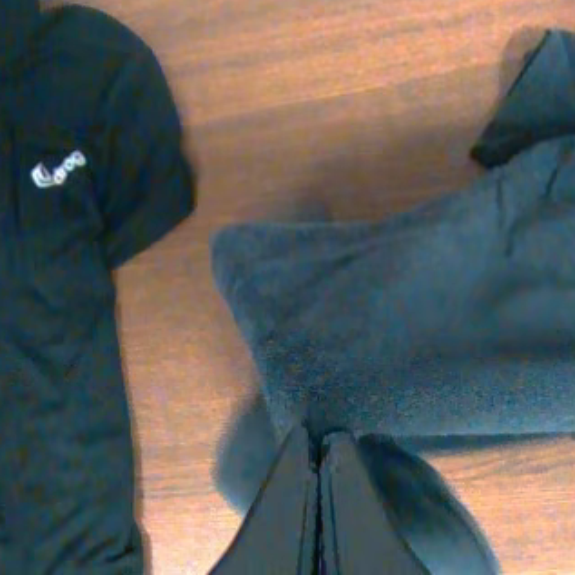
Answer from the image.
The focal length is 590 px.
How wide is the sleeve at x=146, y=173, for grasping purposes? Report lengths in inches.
2.4 inches
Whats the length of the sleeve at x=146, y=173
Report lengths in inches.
6.3 inches
